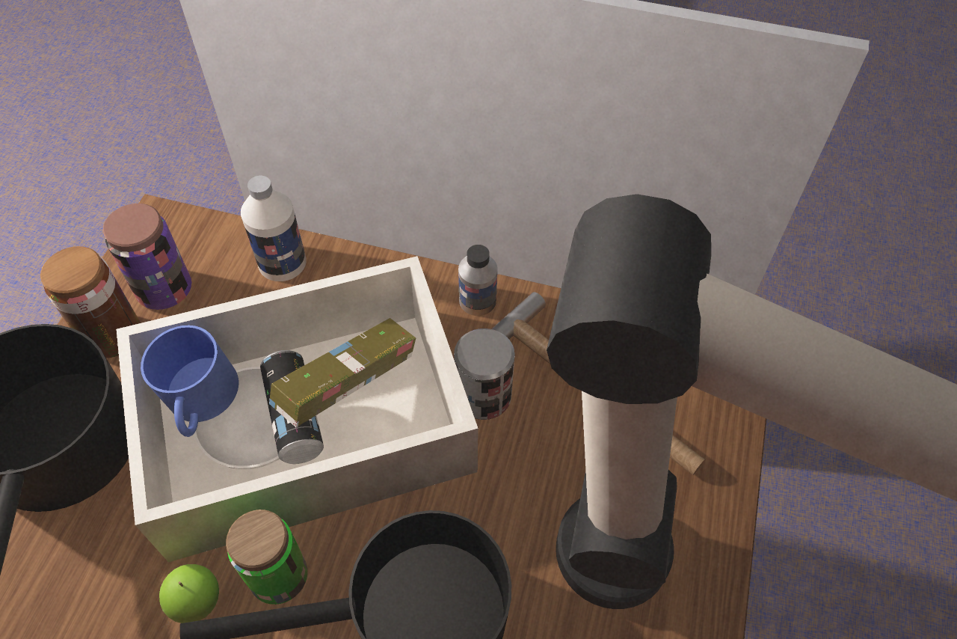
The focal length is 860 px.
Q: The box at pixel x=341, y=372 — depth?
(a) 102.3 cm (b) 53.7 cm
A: a
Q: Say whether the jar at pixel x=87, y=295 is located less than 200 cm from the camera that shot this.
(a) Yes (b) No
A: a
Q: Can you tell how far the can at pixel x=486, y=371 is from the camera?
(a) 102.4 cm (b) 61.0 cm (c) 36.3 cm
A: a
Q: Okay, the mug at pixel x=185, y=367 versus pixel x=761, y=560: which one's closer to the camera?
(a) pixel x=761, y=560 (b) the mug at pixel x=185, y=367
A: b
